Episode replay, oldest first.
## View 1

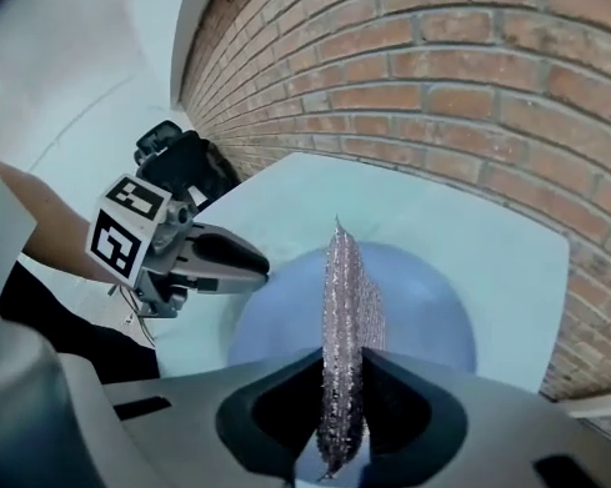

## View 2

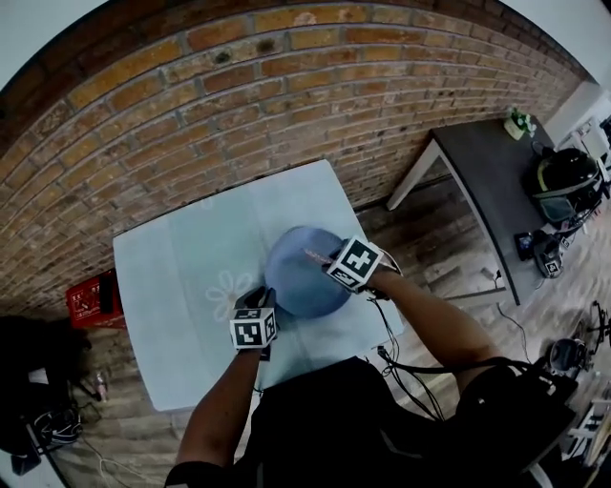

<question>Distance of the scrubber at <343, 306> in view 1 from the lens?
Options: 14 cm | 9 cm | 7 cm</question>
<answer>9 cm</answer>
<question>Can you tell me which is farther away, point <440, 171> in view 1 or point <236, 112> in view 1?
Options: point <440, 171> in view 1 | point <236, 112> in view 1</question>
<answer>point <236, 112> in view 1</answer>
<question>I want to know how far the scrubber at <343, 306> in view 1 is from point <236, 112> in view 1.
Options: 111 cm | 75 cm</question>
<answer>111 cm</answer>
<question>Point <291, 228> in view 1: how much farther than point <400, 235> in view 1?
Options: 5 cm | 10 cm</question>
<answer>10 cm</answer>
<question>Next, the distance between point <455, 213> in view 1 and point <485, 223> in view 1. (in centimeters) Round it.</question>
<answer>5 cm</answer>
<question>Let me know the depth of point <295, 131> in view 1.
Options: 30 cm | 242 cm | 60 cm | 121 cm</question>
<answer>60 cm</answer>
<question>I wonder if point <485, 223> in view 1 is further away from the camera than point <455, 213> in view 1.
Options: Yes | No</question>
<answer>No</answer>
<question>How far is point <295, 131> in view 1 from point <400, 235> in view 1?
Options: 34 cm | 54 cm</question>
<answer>54 cm</answer>
